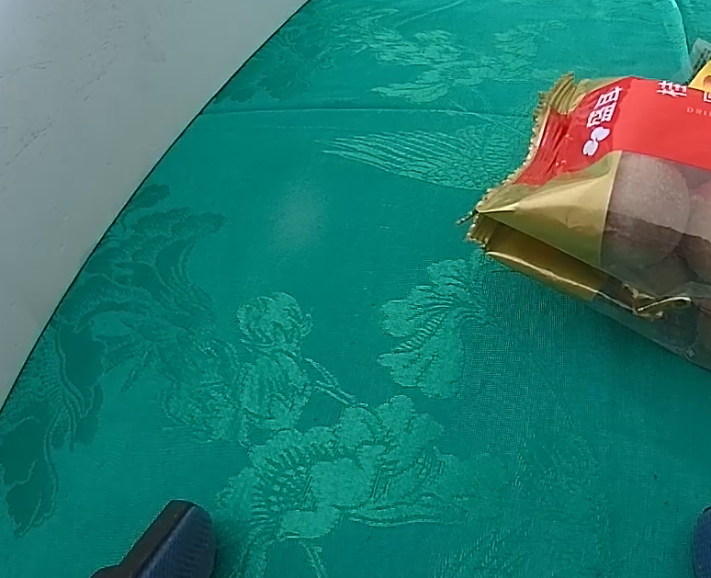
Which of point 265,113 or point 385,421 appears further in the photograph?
point 265,113

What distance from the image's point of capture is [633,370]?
0.128 meters

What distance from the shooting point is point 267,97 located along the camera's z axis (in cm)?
24.5

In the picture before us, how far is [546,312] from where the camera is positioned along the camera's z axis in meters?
0.144

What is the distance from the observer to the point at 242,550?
0.113 m

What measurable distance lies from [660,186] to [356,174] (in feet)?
0.365

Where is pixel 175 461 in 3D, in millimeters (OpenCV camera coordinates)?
(-45, 41, 130)

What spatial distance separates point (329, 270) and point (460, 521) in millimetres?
82

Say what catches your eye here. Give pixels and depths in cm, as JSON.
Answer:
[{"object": "dried longan bag", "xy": [710, 227], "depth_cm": 9.9}, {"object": "white panel", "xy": [12, 153], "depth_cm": 14.6}]

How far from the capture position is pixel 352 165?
200mm

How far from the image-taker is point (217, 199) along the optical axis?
197 mm

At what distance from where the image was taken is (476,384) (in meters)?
0.133

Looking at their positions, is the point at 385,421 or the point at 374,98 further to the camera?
the point at 374,98

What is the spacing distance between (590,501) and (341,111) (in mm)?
178

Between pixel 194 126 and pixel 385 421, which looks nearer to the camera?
pixel 385 421

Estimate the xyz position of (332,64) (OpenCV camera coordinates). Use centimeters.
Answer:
(-1.4, -10.9, 26.0)

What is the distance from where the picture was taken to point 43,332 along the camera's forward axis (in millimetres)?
167
